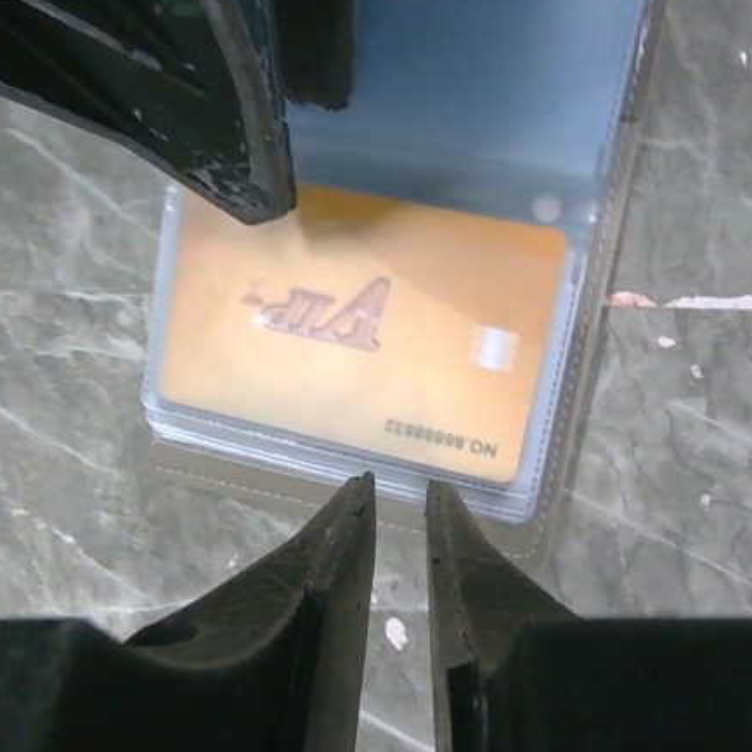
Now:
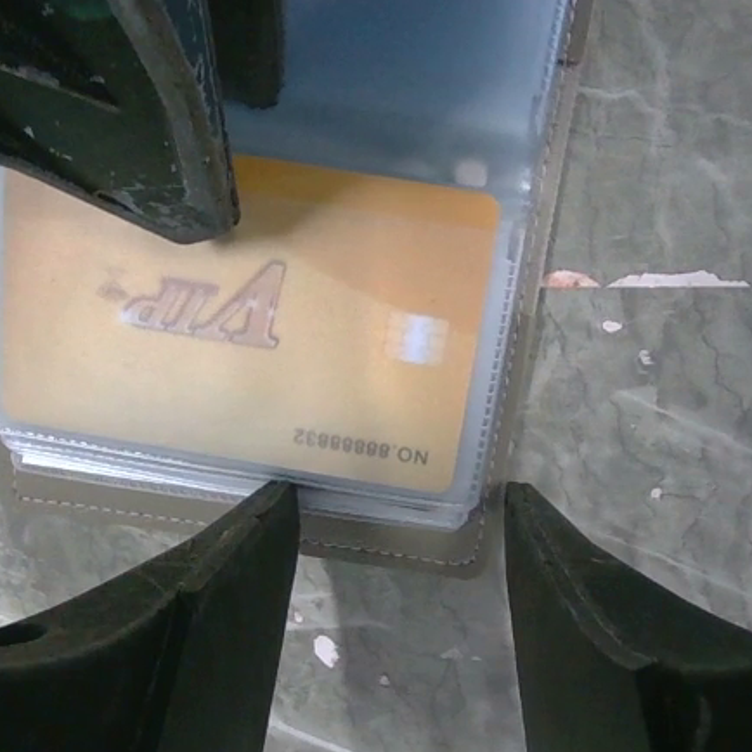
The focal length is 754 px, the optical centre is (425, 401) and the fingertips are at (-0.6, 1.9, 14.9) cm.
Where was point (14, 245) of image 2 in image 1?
[183, 260]
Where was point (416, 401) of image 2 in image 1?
[489, 401]
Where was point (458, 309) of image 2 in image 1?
[528, 325]
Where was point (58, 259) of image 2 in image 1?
[214, 272]
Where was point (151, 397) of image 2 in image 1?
[273, 386]
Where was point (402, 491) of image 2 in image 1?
[474, 479]
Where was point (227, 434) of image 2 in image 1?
[331, 420]
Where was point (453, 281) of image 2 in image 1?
[524, 301]
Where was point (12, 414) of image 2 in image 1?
[166, 395]
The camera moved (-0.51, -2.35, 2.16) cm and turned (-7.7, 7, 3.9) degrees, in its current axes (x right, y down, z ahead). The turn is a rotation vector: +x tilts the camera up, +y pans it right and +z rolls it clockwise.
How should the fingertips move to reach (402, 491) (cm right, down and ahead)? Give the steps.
Match in image 1: (474, 479)
Lens distortion: small
Without the rotation = (474, 479) rotated by (7.7, -7, -3.9) degrees = (383, 377)
Disparity in y = 377 - 491 = -114 px
Pixels from centre = 377 - 401 = -24 px
Depth = (focal length × move down - pixels from centre × move ahead) / disparity = (754 × (-2.35) - (-24) × 2.16) / (-114) = (-1771.9 - (-51.84)) / (-114) = -1720.06 / (-114) = 15.1 cm
Right of the camera = (x - centre x) × depth / focal length = (402 - 425) × 15.1 / 754 = -0.5 cm
Down from the camera = (y - centre y) × depth / focal length = (491 - 401) × 15.1 / 754 = 1.8 cm
Offset = (right, down, depth) - fingertips = (-0.5, 1.8, 15.1) - (-0.6, 1.9, 14.9) = (0.1, -0.1, 0.2) cm
Between the fingers? yes
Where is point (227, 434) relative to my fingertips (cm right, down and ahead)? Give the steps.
Match in image 1: (331, 420)
Lens distortion: small
Without the rotation = (331, 420) rotated by (7.7, -7, -3.9) degrees = (233, 327)
Disparity in y = 327 - 434 = -107 px
Pixels from centre = 327 - 401 = -74 px
Depth = (focal length × move down - pixels from centre × move ahead) / disparity = (754 × (-2.35) - (-74) × 2.16) / (-107) = (-1771.9 - (-159.84)) / (-107) = -1612.06 / (-107) = 15.1 cm
Right of the camera = (x - centre x) × depth / focal length = (227 - 425) × 15.1 / 754 = -4.0 cm
Down from the camera = (y - centre y) × depth / focal length = (434 - 401) × 15.1 / 754 = 0.7 cm
Offset = (right, down, depth) - fingertips = (-4.0, 0.7, 15.1) - (-0.6, 1.9, 14.9) = (-3.4, -1.2, 0.2) cm
Between the fingers? maybe
